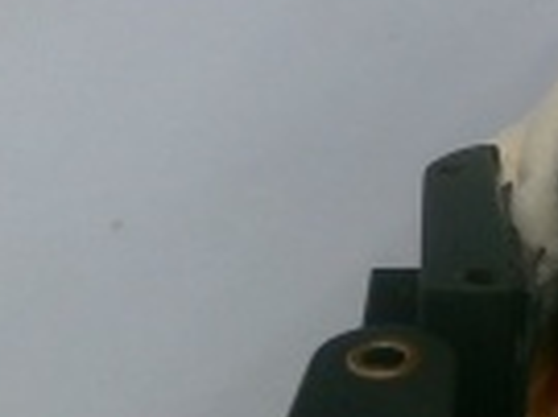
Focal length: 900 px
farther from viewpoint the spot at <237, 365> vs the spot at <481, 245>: spot at <237, 365>
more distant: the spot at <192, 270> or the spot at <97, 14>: spot at <97, 14>
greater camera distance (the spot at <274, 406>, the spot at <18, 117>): spot at <18, 117>
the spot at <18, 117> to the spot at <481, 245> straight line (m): 0.227
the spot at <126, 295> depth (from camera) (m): 0.246
